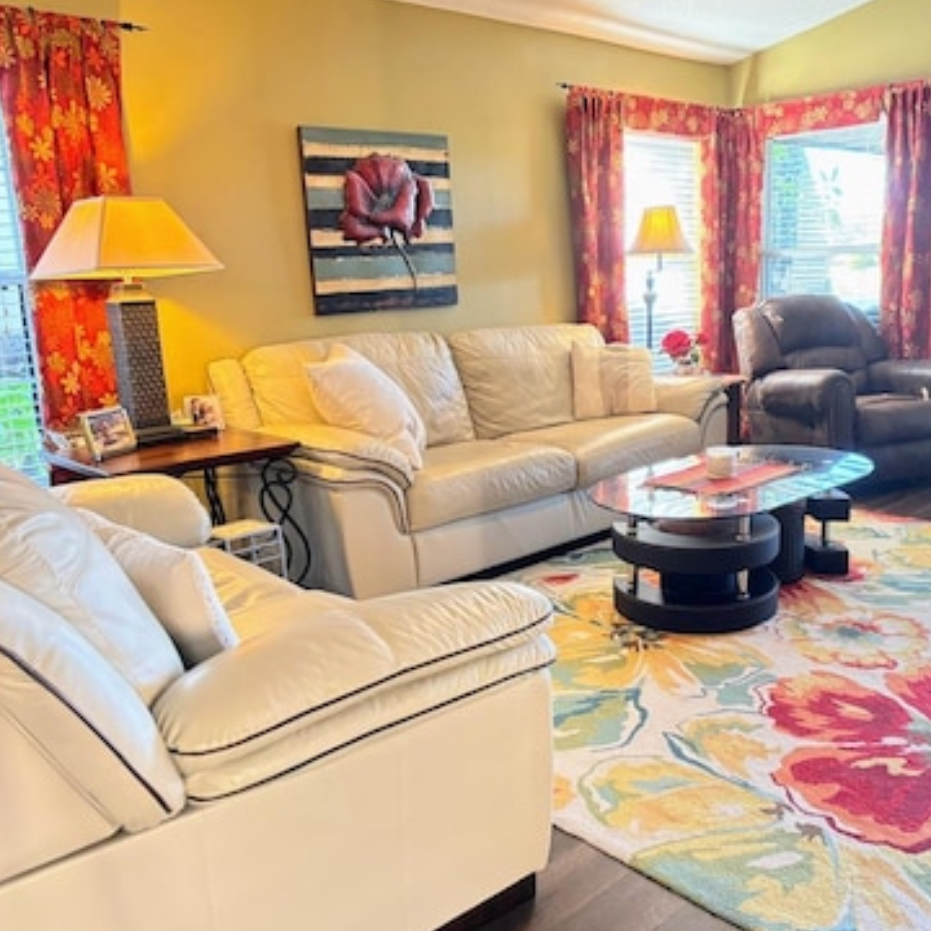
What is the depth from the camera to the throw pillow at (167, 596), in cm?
160.6
